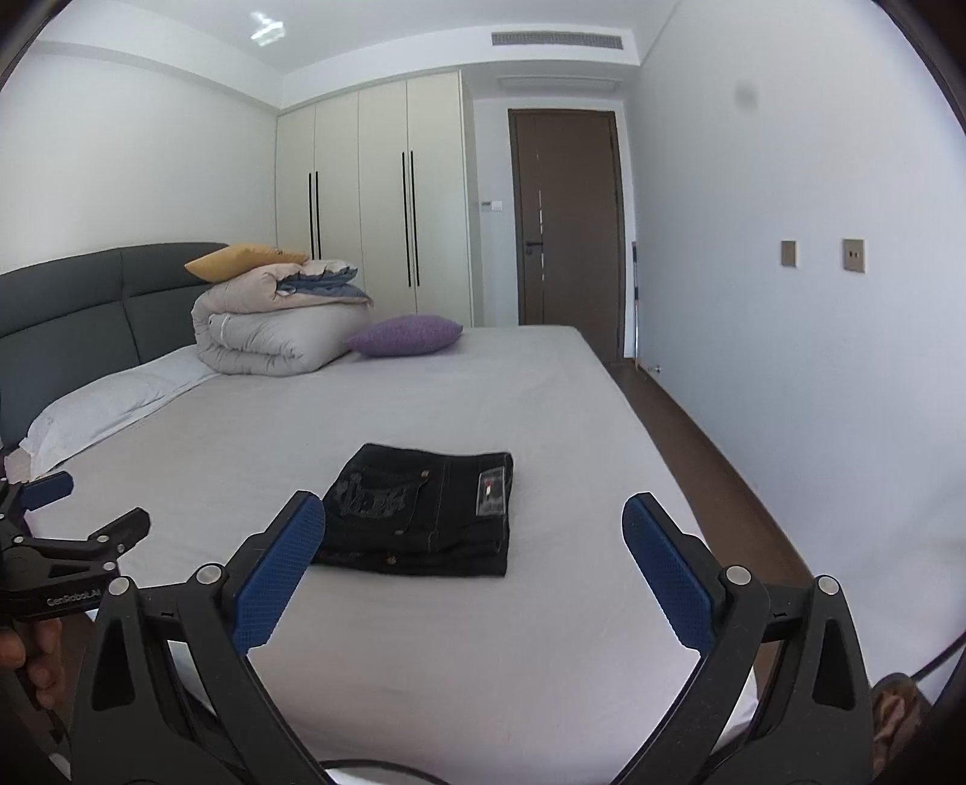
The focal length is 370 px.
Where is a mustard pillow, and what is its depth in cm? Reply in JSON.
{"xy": [223, 265], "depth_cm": 110.5}
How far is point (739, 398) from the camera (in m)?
1.389
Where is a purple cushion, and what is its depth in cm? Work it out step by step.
Location: (417, 333)
Endpoints: (348, 338), (461, 332)
Size in the image = sqrt((461 - 348)^2 + (338 - 332)^2) = 113 px
Physical size: about 41.3 cm
Distance = focal length * physical size / size in the image = 370 * 41.3 / 113 = 135.2 cm
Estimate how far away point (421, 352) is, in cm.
128.5
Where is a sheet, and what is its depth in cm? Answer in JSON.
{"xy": [541, 674], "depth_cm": 25.6}
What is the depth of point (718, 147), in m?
1.192
